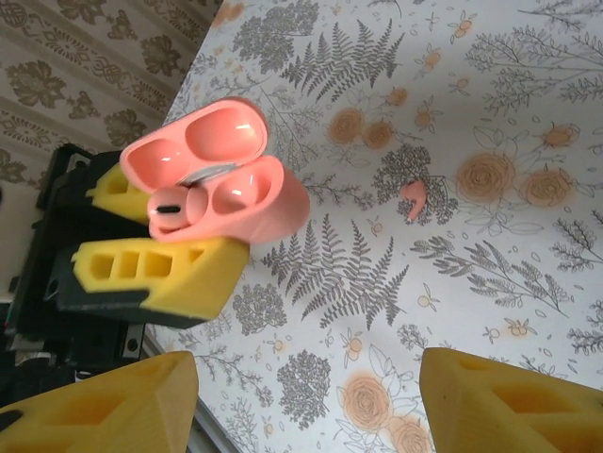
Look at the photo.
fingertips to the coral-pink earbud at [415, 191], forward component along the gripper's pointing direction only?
around 0.220m

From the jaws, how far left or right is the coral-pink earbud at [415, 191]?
right 0.094m

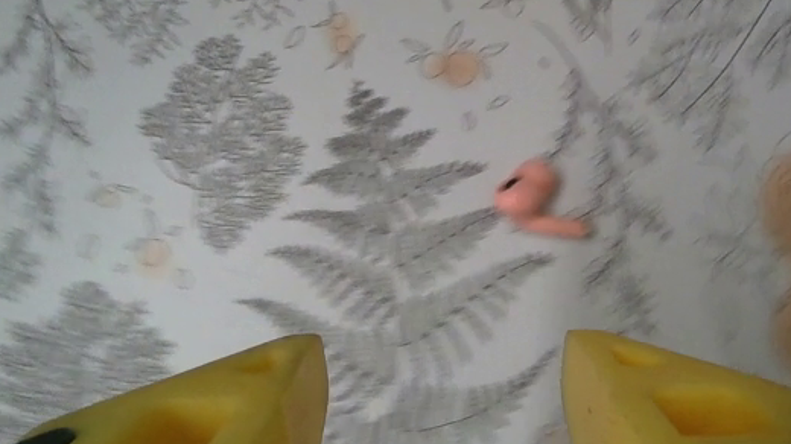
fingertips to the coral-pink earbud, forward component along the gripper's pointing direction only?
around 0.096m

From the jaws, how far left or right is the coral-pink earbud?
right 0.027m

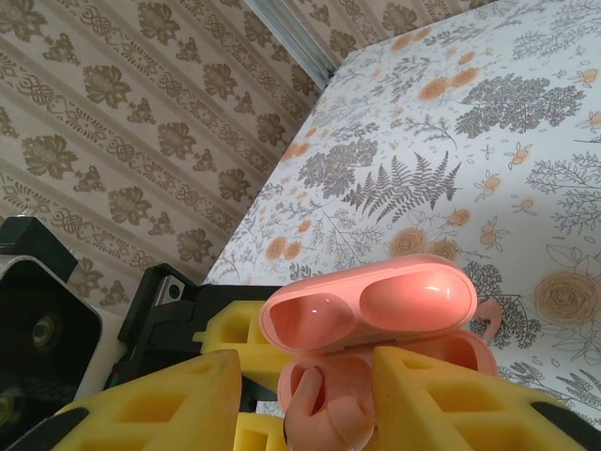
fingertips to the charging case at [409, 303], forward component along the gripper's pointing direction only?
around 0.010m

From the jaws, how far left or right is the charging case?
right 0.027m

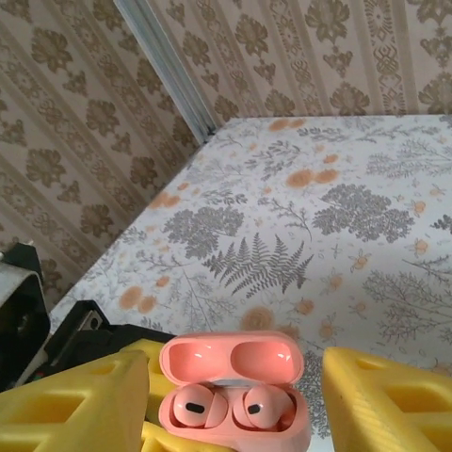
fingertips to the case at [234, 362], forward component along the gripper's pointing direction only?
around 0.042m

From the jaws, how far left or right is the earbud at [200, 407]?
left 0.013m

